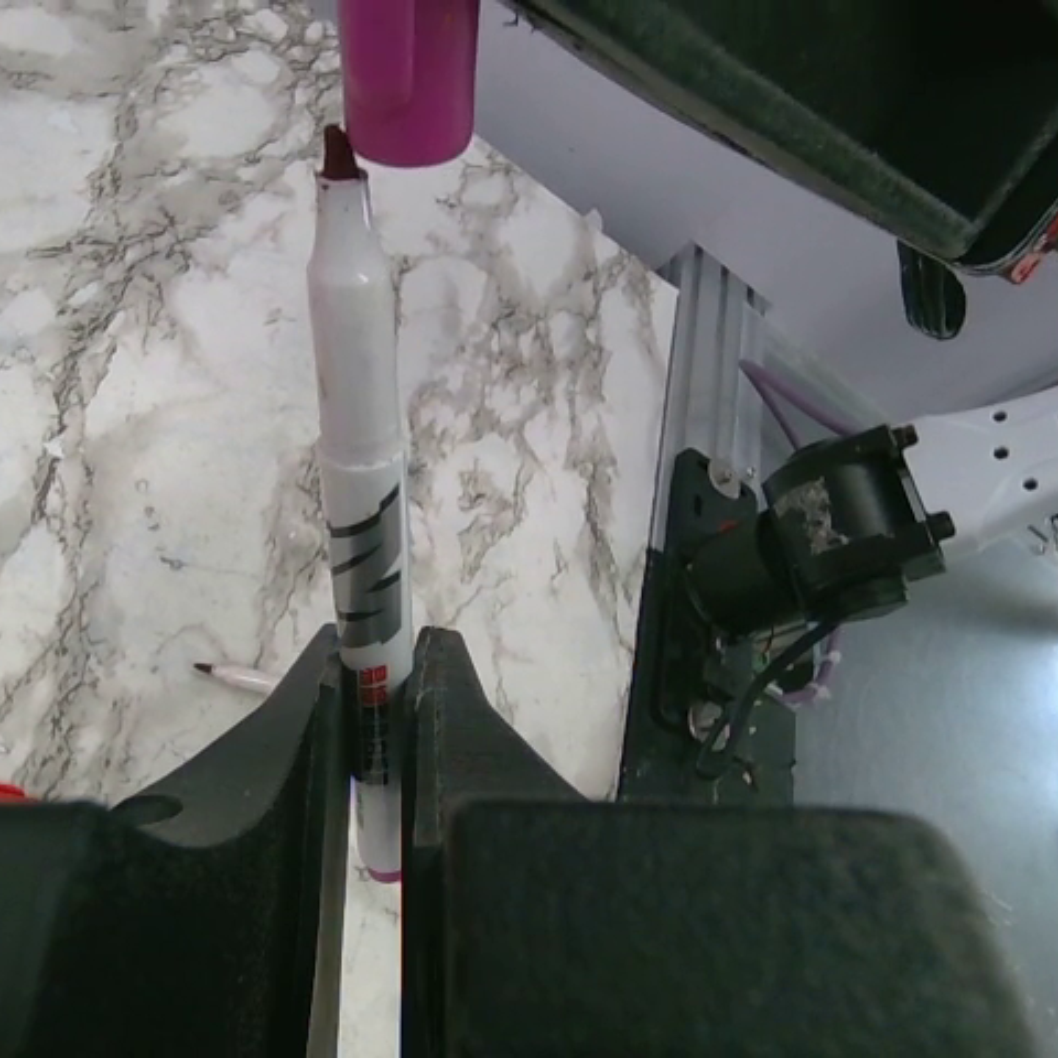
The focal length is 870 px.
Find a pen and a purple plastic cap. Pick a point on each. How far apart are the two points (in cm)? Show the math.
Pen: at (349, 270), depth ≈ 8.7 cm
Purple plastic cap: at (408, 49), depth ≈ 6.5 cm
Offset in the image plane ≈ 1.2 cm
Depth offset = 8.7 − 6.5 = 2.2 cm
Total distance = √(offset in the image plane² + depth offset²) = √(1.2² + 2.2²) = 2.5 cm
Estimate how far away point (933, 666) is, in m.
0.643
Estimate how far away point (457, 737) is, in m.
0.094
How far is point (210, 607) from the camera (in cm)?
35.9
